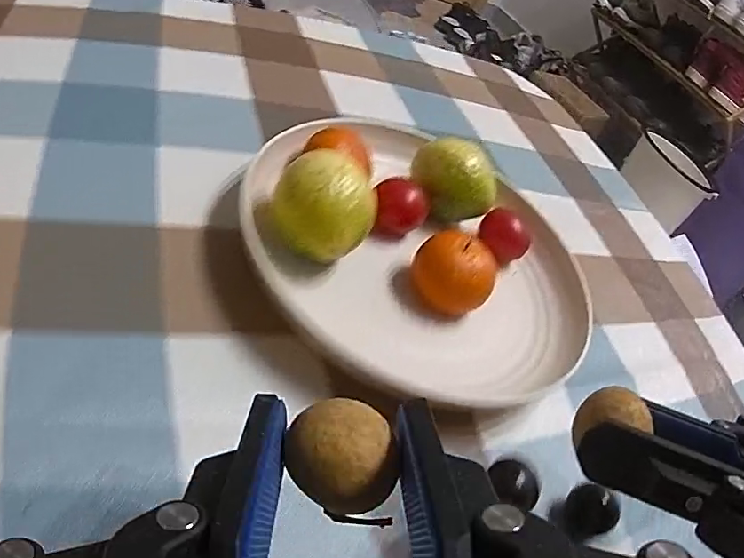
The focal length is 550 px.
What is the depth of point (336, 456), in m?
0.110
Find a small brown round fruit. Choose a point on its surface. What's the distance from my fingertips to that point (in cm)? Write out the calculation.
Where the fingertips would meet: at (340, 412), depth ≈ 13.1 cm
Small brown round fruit: at (341, 455), depth ≈ 11.0 cm
Ahead = object depth - fingertip depth = 11.0 - 13.1 = -2.1 cm
Right of the fingertips ≈ 0.0 cm
Down from the fingertips ≈ 0.4 cm
Distance = √(ahead² + right² + down²) = √((-2.1)² + 0.0² + 0.4²) = 2.1 cm
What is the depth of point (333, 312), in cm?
24.6
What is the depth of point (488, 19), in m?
2.352
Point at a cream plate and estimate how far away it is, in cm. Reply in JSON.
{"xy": [499, 355], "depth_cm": 26.4}
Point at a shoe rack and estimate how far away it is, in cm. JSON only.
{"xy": [712, 9], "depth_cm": 112.3}
